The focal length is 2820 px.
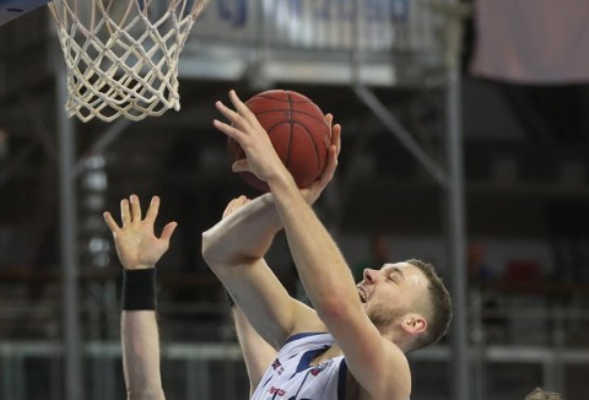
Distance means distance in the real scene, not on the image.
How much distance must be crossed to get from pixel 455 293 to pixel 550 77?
204 centimetres

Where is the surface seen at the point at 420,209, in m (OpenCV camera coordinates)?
(1.63, 0.12, 36.58)

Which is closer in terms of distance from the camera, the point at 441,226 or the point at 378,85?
the point at 378,85

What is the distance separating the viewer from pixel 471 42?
31992mm

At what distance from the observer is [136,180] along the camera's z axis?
30.7m

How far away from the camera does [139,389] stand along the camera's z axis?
31.8ft

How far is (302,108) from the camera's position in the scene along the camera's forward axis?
8461mm

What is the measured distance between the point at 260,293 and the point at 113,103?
40.3 inches

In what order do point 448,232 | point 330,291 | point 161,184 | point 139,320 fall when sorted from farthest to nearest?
1. point 161,184
2. point 448,232
3. point 139,320
4. point 330,291

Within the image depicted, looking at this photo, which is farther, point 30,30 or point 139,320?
point 30,30

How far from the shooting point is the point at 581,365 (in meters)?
25.0

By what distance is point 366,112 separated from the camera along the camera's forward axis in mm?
30117

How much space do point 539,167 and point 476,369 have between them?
10920mm

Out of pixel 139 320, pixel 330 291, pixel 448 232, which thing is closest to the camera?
pixel 330 291

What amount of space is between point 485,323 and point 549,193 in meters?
8.97

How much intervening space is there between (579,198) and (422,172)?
3.21m

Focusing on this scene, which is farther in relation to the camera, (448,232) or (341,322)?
(448,232)

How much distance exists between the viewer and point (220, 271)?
8.99 m

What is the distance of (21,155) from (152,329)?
21.1 metres

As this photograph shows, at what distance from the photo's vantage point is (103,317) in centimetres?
2458

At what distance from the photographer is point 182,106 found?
30.3 meters

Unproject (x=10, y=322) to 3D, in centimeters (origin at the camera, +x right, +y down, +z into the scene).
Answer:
(-265, 114, 2634)

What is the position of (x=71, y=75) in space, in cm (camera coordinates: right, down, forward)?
(-78, -44, 992)
